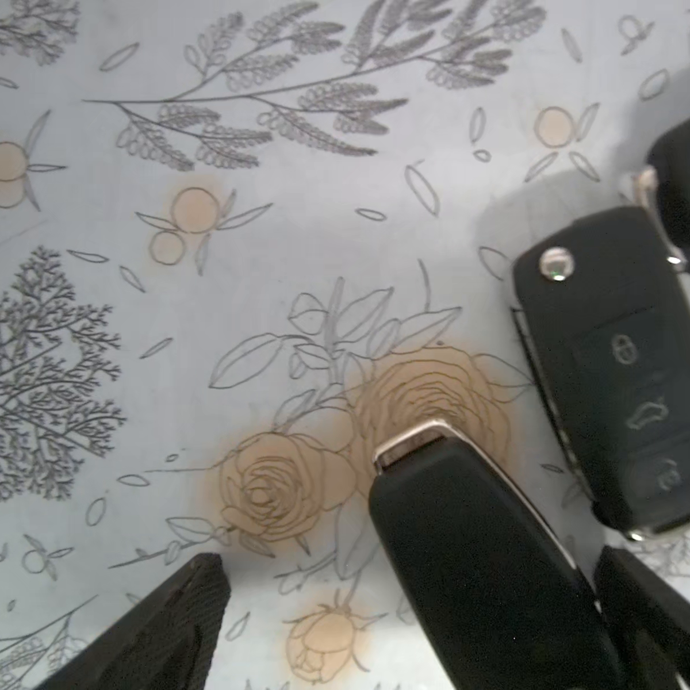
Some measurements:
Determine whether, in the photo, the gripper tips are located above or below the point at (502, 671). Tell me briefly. In the photo, the gripper tips are above the point at (502, 671).
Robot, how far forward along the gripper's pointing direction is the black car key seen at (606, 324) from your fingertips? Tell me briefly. The black car key seen at (606, 324) is 10 mm ahead.
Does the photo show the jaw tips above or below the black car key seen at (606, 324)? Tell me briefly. In the photo, the jaw tips are below the black car key seen at (606, 324).
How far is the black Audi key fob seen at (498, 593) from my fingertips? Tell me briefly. Roughly 25 mm.
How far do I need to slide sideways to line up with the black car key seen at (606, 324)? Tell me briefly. Maybe 41 mm to the right.
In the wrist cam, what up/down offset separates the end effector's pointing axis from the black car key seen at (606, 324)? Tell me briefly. Around 56 mm up, I think.
